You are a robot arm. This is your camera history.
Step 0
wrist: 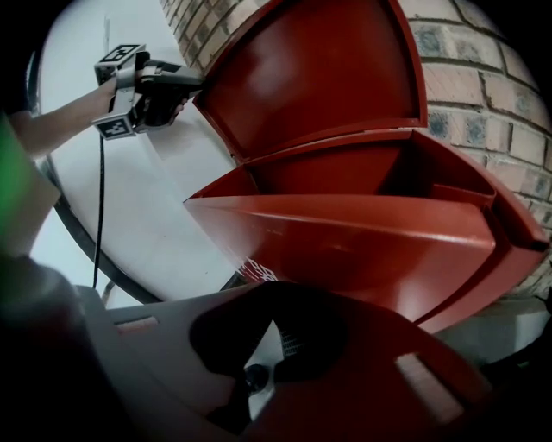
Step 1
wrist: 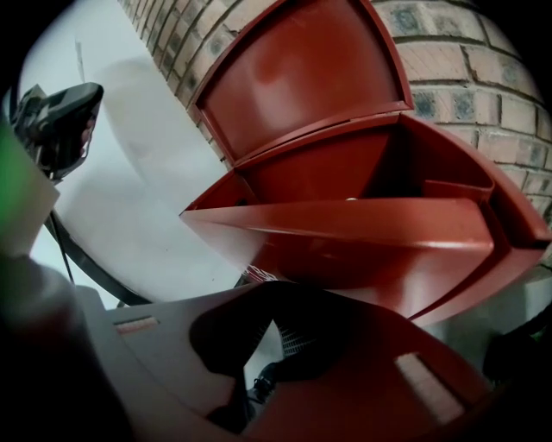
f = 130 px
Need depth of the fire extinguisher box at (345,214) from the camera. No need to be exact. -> 5cm
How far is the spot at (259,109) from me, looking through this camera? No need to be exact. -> 20cm
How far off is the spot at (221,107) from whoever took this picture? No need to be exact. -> 22cm
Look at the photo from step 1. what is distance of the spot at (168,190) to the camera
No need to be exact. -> 31cm
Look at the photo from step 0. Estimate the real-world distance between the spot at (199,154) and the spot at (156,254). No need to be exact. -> 36cm
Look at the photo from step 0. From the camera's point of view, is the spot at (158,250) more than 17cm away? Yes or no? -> yes
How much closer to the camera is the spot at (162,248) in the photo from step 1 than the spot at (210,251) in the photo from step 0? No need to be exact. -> 13cm
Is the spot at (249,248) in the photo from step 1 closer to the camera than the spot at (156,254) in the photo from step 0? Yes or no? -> yes
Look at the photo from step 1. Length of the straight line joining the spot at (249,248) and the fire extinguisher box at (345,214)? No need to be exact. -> 8cm
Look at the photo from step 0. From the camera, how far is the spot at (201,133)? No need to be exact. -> 30cm
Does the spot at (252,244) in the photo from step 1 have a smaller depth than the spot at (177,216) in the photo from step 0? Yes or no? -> yes
